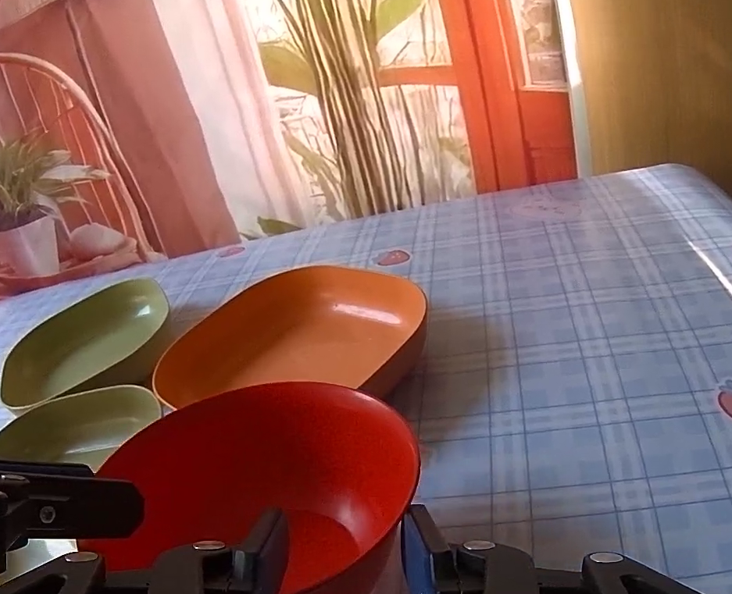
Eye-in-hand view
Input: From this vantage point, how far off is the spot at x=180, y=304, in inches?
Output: 18.8 inches
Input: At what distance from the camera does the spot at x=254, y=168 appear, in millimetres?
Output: 640 millimetres
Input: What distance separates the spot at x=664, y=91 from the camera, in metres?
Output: 0.557 metres
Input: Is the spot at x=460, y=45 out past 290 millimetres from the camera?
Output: yes
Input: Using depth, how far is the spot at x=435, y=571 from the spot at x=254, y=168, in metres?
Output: 0.594 metres
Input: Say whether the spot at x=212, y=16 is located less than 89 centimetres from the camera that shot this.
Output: yes
